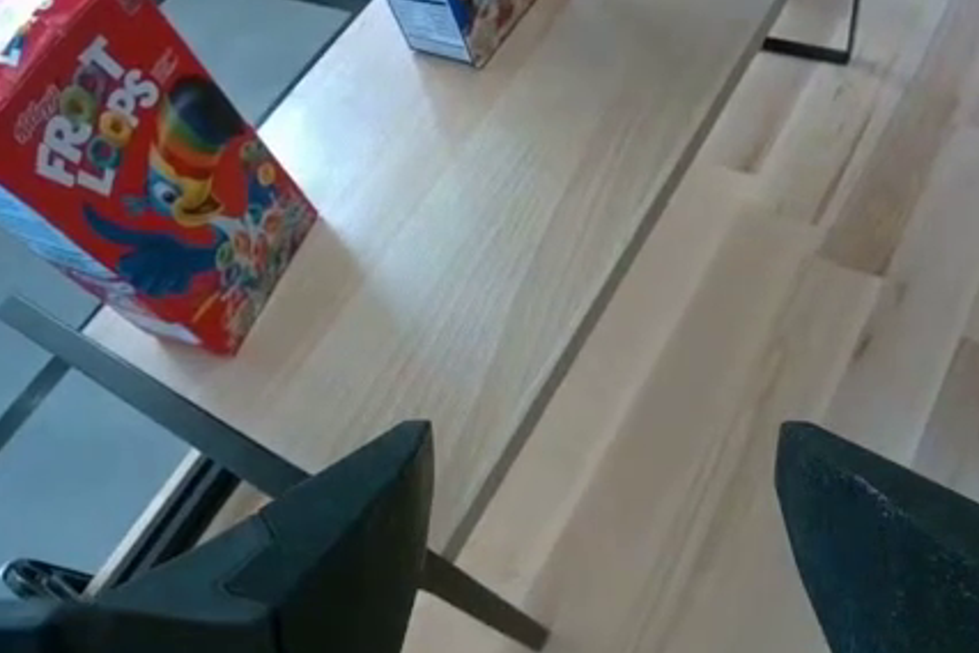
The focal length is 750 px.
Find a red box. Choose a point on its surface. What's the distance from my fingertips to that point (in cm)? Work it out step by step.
Where the fingertips would meet: at (616, 458), depth ≈ 11.0 cm
Red box: at (109, 150), depth ≈ 22.2 cm
Forward = object depth - fingertip depth = 22.2 - 11.0 = 11.2 cm
Right of the fingertips ≈ -14.2 cm
Down from the fingertips ≈ -7.2 cm
Straight-line distance = √(forward² + right² + down²) = √(11.2² + (-14.2)² + (-7.2)²) = 19.5 cm
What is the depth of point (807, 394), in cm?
37.9
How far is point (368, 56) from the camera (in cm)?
35.6
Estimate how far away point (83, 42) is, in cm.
20.8
